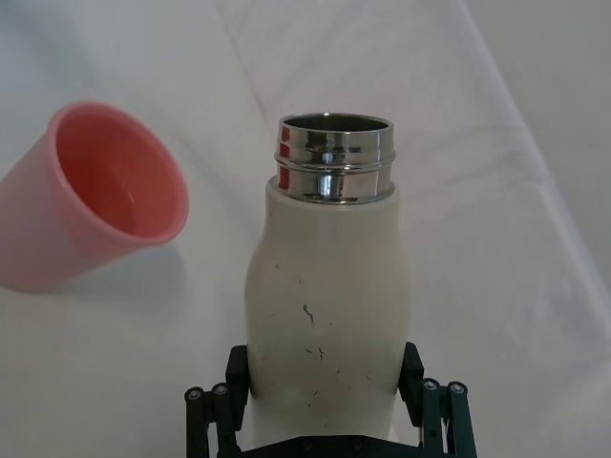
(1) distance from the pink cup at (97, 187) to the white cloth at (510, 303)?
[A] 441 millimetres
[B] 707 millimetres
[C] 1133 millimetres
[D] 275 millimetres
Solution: A
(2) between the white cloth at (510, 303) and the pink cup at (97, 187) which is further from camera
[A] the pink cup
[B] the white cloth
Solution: B
